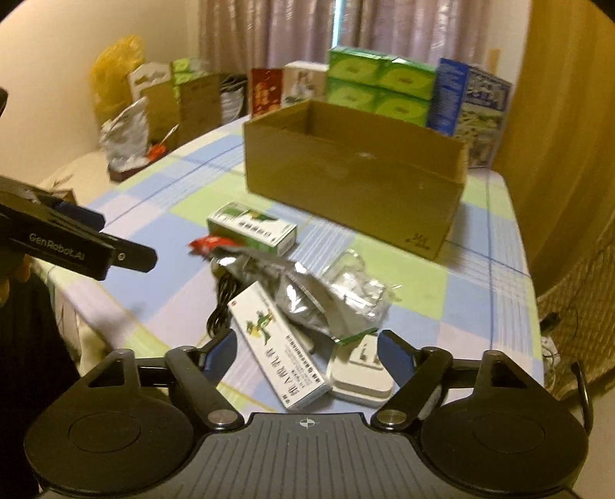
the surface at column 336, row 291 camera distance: 11.6 inches
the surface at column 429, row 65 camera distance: 19.7 inches
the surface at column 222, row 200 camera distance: 18.0 inches
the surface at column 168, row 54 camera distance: 55.7 inches
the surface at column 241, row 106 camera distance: 59.8 inches
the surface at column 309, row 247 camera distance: 15.3 inches
